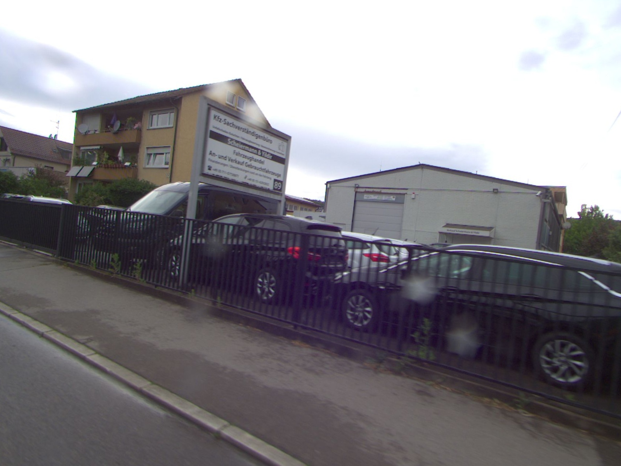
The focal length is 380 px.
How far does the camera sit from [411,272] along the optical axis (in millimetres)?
4384

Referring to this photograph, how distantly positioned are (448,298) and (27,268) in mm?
8766

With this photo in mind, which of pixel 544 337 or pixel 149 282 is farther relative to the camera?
pixel 149 282

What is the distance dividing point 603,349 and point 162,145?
28.8m

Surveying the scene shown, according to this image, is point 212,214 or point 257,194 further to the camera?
point 212,214

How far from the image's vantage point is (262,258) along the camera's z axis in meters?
5.74

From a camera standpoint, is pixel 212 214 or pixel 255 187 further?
pixel 212 214

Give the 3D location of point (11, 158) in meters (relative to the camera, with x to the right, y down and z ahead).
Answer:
(-38.72, -9.22, 52.35)

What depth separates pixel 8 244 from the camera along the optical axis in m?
12.0

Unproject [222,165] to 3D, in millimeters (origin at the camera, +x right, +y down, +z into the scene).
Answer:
(-1803, -1331, 8017)

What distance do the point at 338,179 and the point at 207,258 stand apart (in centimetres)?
2404

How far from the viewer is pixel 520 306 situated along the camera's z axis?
4.22 metres

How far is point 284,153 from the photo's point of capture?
9612 mm

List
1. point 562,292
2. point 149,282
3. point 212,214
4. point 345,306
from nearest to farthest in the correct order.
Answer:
point 562,292 → point 345,306 → point 149,282 → point 212,214

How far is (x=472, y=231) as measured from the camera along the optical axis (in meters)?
22.0

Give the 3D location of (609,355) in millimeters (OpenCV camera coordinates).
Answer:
(2872, 1125, 3483)

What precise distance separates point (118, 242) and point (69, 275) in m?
1.21

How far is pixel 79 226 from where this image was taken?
349 inches

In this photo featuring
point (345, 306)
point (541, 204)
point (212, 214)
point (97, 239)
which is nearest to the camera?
point (345, 306)

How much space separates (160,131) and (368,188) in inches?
609

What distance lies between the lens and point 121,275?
7.75 metres

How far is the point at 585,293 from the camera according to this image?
13.5 ft

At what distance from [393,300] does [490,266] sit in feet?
5.53
